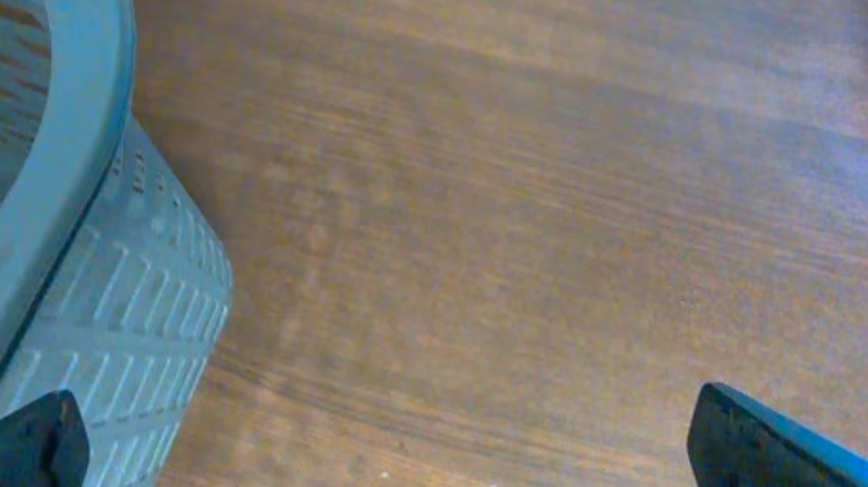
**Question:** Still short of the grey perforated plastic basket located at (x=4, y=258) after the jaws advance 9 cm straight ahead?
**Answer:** No

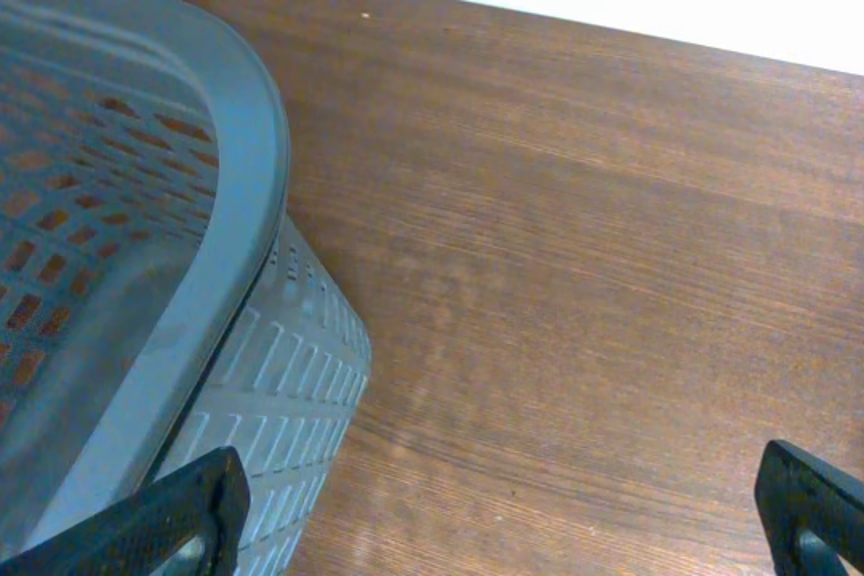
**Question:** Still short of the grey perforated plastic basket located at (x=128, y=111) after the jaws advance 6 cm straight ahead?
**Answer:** Yes

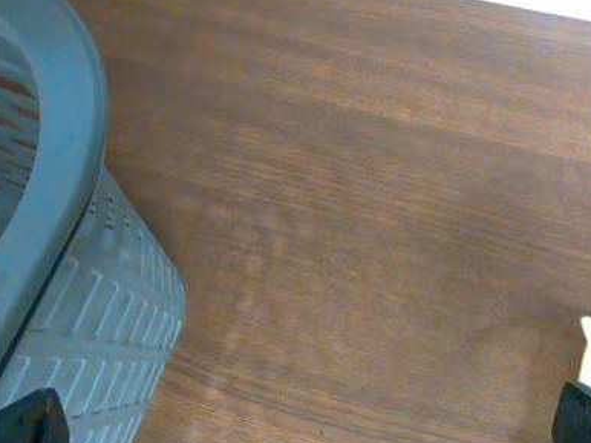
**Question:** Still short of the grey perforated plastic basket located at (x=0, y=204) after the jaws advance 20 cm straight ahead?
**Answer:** Yes

